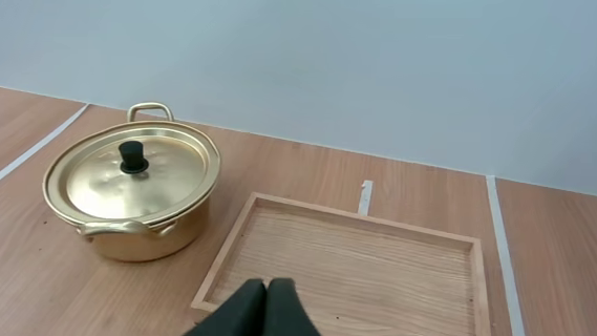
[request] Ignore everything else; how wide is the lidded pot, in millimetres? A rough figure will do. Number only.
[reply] 168
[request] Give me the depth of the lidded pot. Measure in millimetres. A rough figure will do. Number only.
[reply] 386
